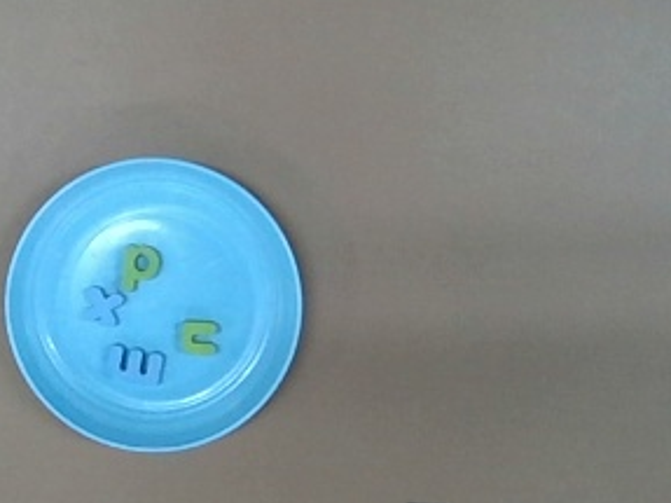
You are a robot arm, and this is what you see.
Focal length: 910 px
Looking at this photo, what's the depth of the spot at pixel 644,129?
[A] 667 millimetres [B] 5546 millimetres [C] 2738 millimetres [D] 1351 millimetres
A
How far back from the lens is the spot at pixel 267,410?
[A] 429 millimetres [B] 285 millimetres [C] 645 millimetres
C
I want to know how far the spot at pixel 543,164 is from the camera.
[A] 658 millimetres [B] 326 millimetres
A
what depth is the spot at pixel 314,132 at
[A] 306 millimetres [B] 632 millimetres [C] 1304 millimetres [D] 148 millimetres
B
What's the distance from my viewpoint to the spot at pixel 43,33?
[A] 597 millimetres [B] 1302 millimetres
A
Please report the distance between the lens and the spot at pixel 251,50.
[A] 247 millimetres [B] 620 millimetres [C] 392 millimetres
B
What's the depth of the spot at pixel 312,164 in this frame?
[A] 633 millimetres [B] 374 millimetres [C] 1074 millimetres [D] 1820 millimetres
A
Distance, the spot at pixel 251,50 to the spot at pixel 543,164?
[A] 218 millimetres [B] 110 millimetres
A
